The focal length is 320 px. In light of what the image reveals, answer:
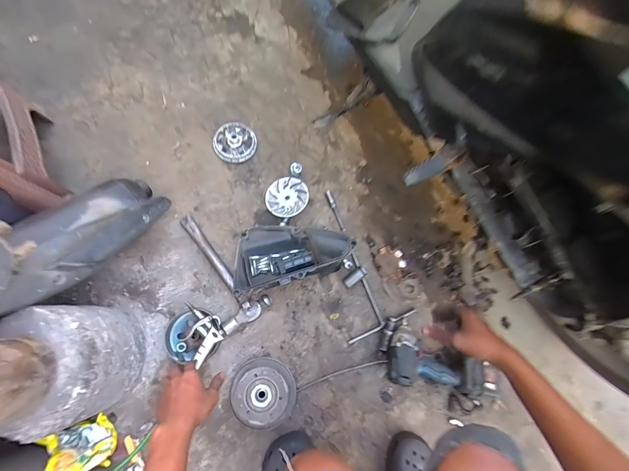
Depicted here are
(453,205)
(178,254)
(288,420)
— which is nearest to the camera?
(288,420)

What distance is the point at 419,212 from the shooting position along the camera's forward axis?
865 millimetres

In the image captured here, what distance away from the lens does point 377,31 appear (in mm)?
662

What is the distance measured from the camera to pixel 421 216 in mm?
868

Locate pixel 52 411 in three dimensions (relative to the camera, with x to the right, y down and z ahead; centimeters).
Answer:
(-40.7, 27.4, 49.6)

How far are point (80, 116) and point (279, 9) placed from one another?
672 millimetres

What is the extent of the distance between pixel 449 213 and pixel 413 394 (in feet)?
1.592

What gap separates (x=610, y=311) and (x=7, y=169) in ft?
3.534

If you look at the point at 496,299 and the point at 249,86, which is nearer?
the point at 496,299

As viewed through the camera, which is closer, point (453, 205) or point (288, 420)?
point (288, 420)

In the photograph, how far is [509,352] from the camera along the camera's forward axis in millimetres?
484

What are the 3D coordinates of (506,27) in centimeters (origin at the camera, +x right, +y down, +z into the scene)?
(24.6, -26.7, 41.0)

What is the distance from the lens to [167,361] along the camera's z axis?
0.714m

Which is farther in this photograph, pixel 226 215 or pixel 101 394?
pixel 226 215

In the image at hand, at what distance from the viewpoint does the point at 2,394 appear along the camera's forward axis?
411mm

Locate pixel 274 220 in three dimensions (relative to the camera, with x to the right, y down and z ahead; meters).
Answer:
(-0.104, -0.038, 0.825)

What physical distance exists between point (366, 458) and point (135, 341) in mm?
559

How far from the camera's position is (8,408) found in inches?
16.70

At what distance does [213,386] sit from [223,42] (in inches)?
36.85

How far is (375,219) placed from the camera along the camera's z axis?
2.841 feet

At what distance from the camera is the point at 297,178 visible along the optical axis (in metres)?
0.846

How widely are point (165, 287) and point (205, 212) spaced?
205 mm

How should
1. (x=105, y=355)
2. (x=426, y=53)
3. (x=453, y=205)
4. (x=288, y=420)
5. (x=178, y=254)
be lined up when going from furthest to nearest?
(x=453, y=205), (x=178, y=254), (x=288, y=420), (x=426, y=53), (x=105, y=355)
